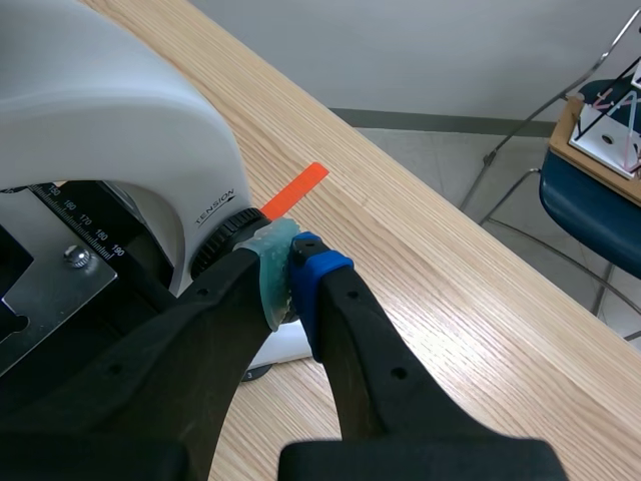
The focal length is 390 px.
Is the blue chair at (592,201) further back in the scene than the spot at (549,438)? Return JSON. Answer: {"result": true}
